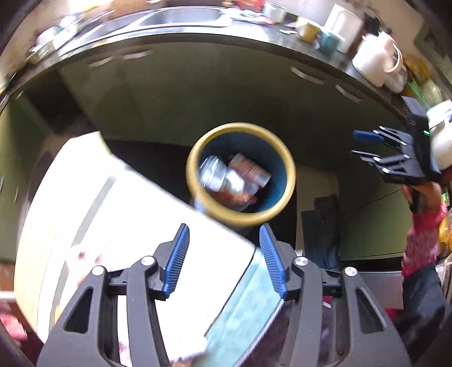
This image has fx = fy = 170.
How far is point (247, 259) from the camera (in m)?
0.247
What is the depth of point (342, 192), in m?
1.040
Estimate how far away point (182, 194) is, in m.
0.956
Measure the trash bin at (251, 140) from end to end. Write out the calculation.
Physical size ~ 22.4 cm
Endpoints: (208, 131), (274, 216)
Apparent size = sqrt((274 - 208)**2 + (216 - 131)**2) = 108 px
